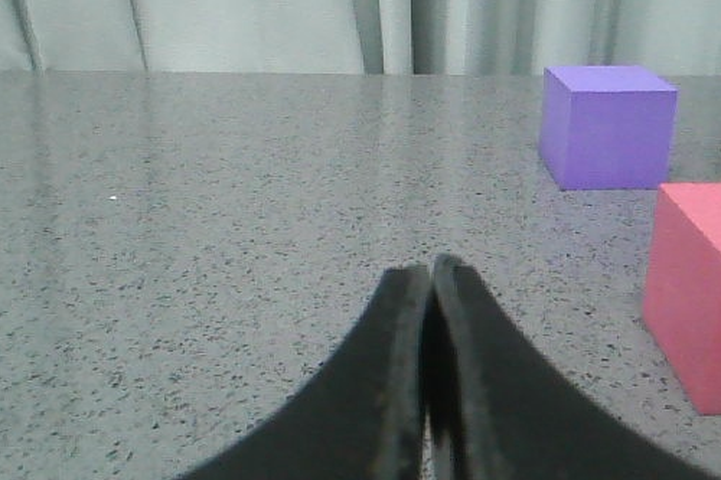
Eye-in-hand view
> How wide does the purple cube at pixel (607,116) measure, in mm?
80 millimeters
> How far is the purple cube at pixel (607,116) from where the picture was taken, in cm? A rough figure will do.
39 centimeters
